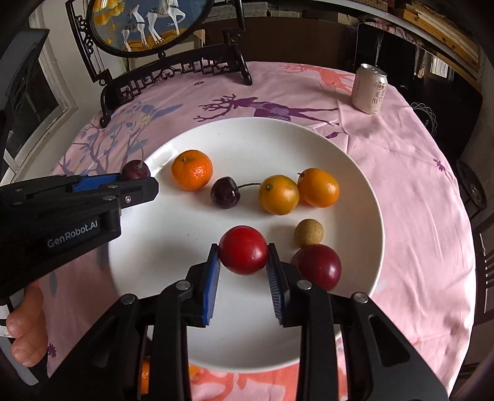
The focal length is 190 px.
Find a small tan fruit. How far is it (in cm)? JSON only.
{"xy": [308, 233], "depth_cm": 14.4}
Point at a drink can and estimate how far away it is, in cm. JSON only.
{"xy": [370, 88], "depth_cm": 23.5}
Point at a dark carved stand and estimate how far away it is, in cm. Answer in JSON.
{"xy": [173, 74], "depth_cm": 36.9}
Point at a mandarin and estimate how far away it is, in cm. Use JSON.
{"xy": [192, 170], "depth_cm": 17.8}
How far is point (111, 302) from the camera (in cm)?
14.3
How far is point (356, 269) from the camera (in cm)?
12.7
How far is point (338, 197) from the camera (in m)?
0.172
